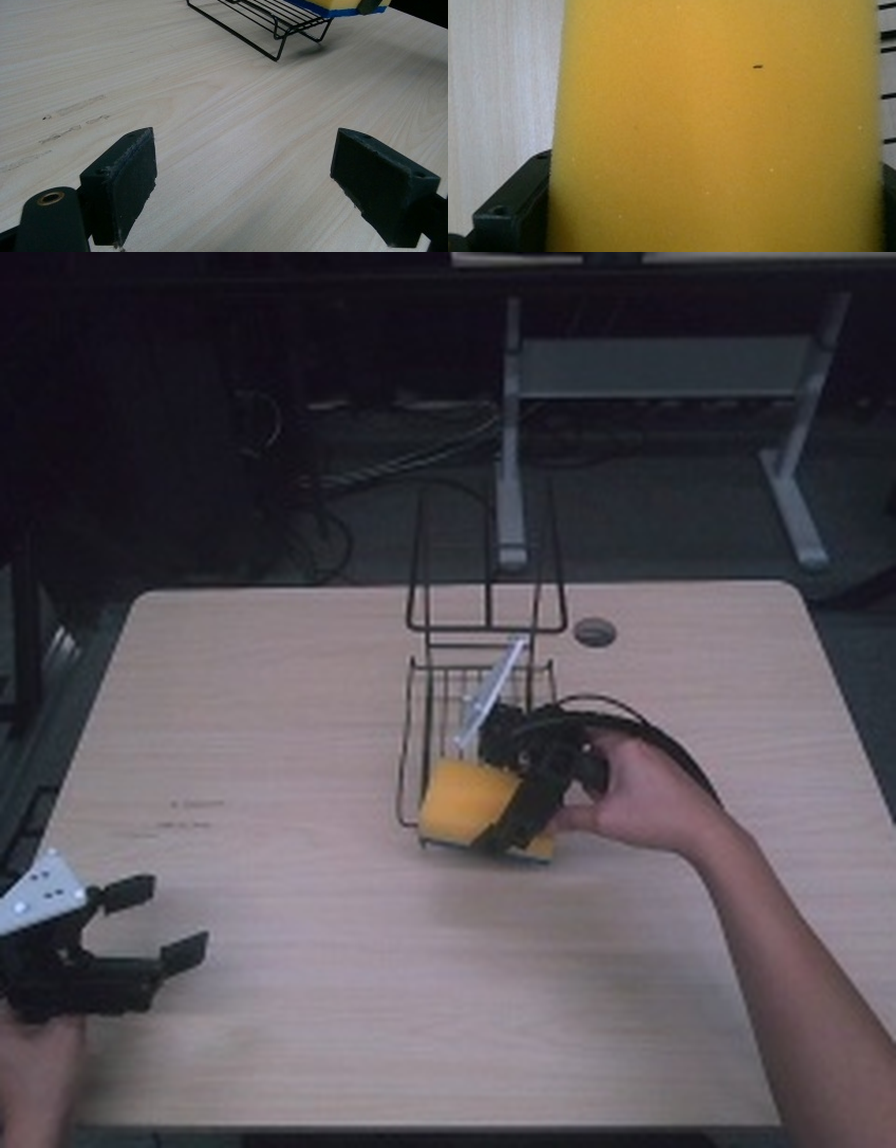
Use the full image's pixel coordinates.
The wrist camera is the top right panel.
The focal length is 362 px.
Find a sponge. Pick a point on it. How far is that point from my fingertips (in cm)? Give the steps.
Where the fingertips would meet: pixel (693, 161), depth ≈ 11.2 cm
Sponge: pixel (716, 148), depth ≈ 7.0 cm
Ahead = object depth - fingertip depth = 7.0 - 11.2 = -4.2 cm
Right of the fingertips ≈ 0.1 cm
Down from the fingertips ≈ -0.5 cm
Total distance = √(ahead² + right² + down²) = √((-4.2)² + 0.1² + (-0.5)²) = 4.2 cm
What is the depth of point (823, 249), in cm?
6.9
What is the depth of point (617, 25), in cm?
7.2
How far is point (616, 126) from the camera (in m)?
0.070
